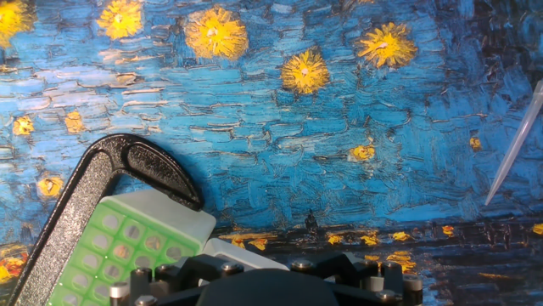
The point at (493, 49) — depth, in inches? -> Approximately 16.9 inches
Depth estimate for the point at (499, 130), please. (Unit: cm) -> Approximately 42.9 centimeters
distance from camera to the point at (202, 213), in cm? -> Approximately 40.5 centimeters
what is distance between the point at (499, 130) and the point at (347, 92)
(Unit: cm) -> Approximately 17.4 centimeters
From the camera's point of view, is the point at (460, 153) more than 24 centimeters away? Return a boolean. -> True
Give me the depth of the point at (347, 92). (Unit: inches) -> Approximately 16.8 inches
